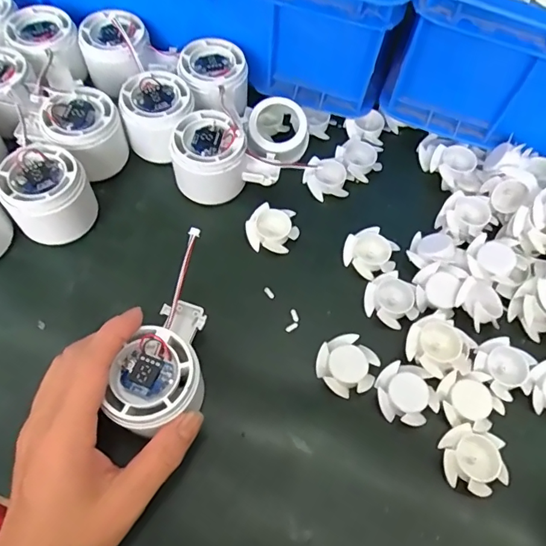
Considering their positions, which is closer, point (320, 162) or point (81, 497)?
point (81, 497)

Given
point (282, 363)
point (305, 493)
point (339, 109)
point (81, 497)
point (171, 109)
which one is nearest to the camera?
point (81, 497)

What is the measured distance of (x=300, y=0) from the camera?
357mm

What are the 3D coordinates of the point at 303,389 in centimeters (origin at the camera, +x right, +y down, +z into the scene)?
(2.1, 7.9, 32.4)

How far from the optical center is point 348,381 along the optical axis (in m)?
0.319

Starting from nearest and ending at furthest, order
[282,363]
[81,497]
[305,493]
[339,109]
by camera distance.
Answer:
[81,497] < [305,493] < [282,363] < [339,109]

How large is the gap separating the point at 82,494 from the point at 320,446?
5.72 inches

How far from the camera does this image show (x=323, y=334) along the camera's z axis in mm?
342

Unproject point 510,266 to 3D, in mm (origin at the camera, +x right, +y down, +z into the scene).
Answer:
(173, -5, 344)

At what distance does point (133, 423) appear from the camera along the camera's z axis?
0.259m

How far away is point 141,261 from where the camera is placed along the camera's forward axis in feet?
1.219

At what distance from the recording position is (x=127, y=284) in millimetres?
363

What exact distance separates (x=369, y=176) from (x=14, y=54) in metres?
0.318

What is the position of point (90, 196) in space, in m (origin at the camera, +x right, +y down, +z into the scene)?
(-0.138, -0.058, 0.357)

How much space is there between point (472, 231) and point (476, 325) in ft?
0.248

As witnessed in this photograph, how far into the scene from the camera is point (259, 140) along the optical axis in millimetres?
392

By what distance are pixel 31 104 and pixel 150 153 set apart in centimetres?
10.0

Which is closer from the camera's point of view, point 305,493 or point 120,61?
point 305,493

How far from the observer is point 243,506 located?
288mm

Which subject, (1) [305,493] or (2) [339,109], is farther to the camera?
(2) [339,109]

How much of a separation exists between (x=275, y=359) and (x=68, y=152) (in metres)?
0.215

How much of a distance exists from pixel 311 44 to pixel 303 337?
9.44 inches

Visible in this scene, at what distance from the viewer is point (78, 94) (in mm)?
368
